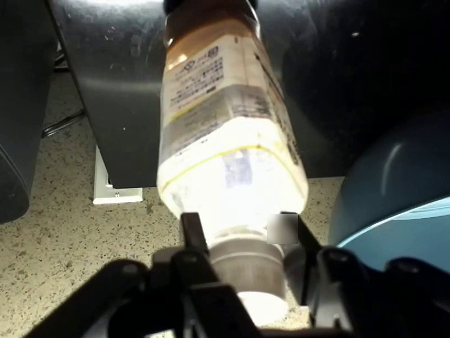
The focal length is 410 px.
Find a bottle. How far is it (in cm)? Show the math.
Location: (228, 121)
Endpoints: (156, 182), (296, 142)
Size in the image = √((296 - 156)² + (182 - 142)²) = 146 px
Actual size ≈ 6.6 cm
Distance from the camera = focal length · actual size / size in the image = 410 · 6.6 / 146 = 18.5 cm
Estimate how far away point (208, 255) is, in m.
0.144
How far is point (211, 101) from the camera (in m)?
0.186
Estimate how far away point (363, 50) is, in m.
0.325
